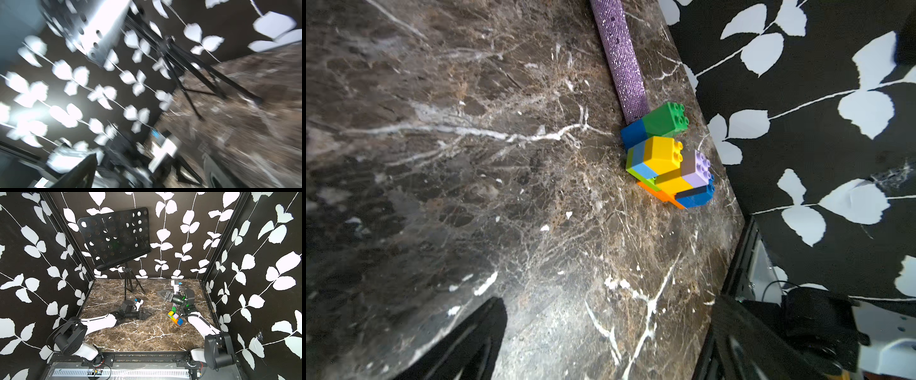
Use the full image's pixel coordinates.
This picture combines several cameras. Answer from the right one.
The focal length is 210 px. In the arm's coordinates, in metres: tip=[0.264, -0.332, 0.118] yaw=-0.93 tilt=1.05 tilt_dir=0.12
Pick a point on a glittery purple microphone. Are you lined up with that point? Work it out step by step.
Glittery purple microphone: pixel (620, 58)
Where the gripper would land, going straight down: (518, 292)
Offset right in the image ≈ 0.082 m
Offset up in the image ≈ 0.267 m
Image right, in the arm's axes = (cos(yaw), sin(yaw)) = (cos(-0.93), sin(-0.93)) = (0.598, -0.802)
Image up, in the arm's axes = (-sin(yaw), cos(yaw)) = (0.802, 0.598)
Move = offset right * image right + offset up * image up = 0.082 * (0.598, -0.802) + 0.267 * (0.802, 0.598) = (0.263, 0.094) m
Goal = tip + move = (0.264, -0.332) + (0.263, 0.094) = (0.527, -0.238) m
Distance to move = sqrt(0.263^2 + 0.094^2) = 0.279 m
Lined up (within 0.02 m)? 0.279 >= 0.02, so no
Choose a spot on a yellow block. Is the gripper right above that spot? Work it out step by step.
Yellow block: pixel (666, 157)
Where the gripper would land, going straight down: (518, 292)
Offset right in the image ≈ 0.121 m
Offset up in the image ≈ 0.128 m
Image right, in the arm's axes = (cos(yaw), sin(yaw)) = (cos(-0.93), sin(-0.93)) = (0.598, -0.802)
Image up, in the arm's axes = (-sin(yaw), cos(yaw)) = (0.802, 0.598)
Move = offset right * image right + offset up * image up = 0.121 * (0.598, -0.802) + 0.128 * (0.802, 0.598) = (0.175, -0.020) m
Goal = tip + move = (0.264, -0.332) + (0.175, -0.020) = (0.439, -0.352) m
Distance to move = sqrt(0.175^2 + (-0.020)^2) = 0.176 m
Lined up (within 0.02 m)? 0.176 >= 0.02, so no
